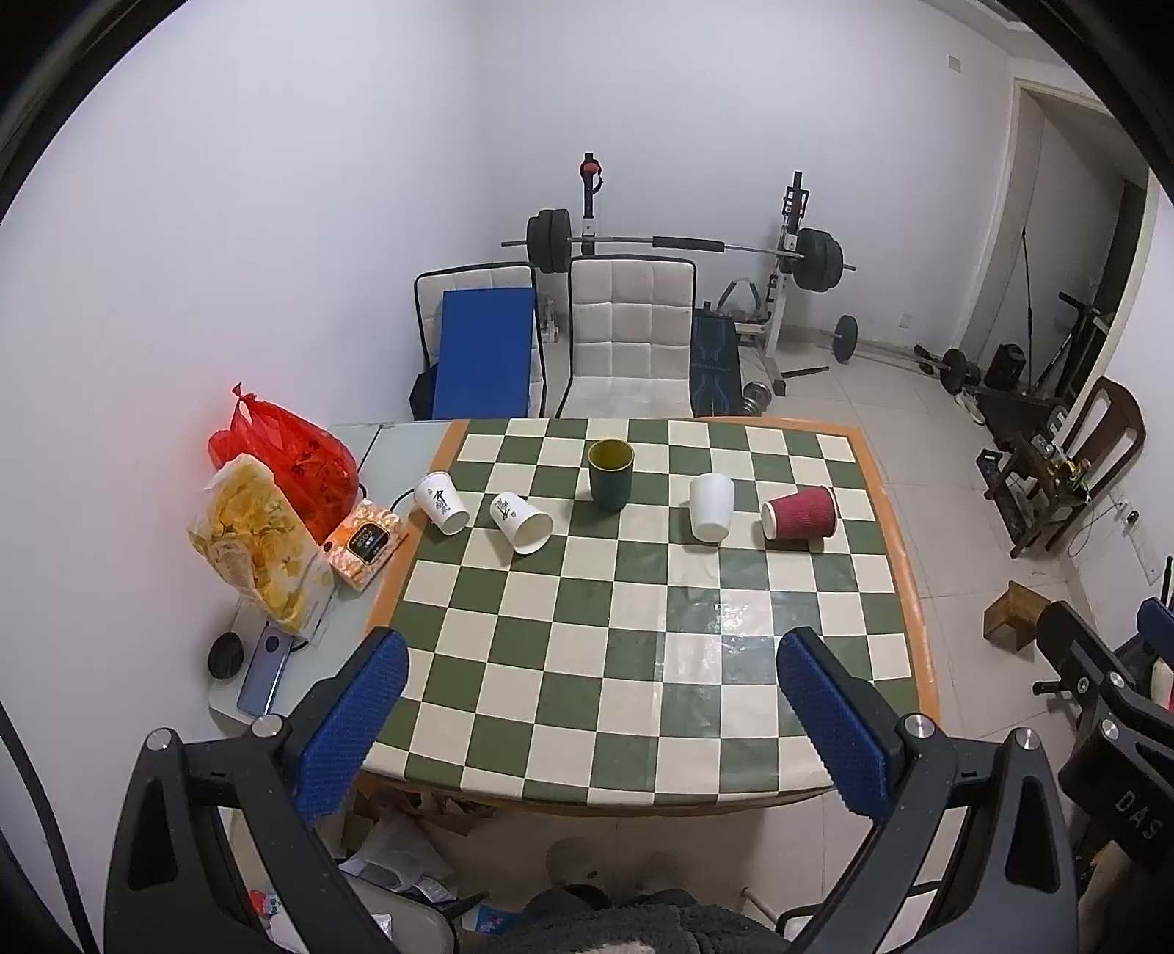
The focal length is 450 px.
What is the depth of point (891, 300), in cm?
218.7
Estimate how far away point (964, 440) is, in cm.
193.7
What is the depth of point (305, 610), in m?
0.574
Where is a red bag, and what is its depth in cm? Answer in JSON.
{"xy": [294, 459], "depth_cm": 64.7}
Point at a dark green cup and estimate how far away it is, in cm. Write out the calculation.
Location: (611, 474)
Opposite edges: (610, 438), (610, 514)
Apparent size = 514 - 438 = 76 px
Real size ≈ 12.5 cm
Depth = focal length · real size / apparent size = 450 · 12.5 / 76 = 74.0 cm
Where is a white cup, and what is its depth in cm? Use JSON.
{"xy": [710, 507], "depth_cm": 67.3}
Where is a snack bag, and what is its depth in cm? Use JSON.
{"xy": [254, 544], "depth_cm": 46.1}
